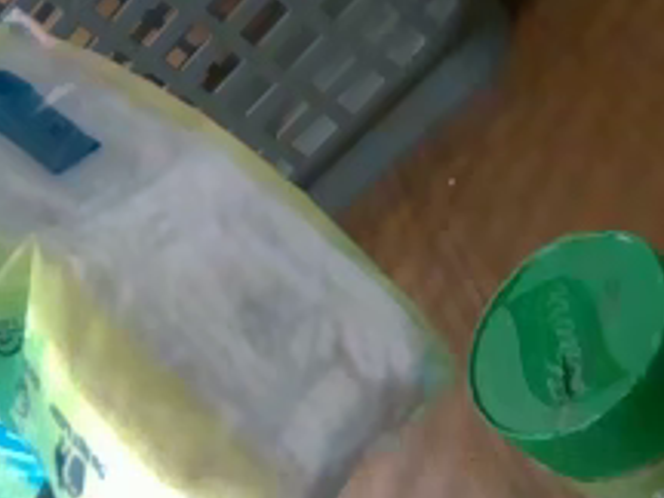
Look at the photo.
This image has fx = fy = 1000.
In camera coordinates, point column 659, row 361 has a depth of 27 cm.
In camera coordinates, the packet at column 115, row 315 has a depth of 8 cm.
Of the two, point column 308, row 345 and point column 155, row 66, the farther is point column 155, row 66.
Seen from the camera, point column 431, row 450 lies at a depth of 44 cm.
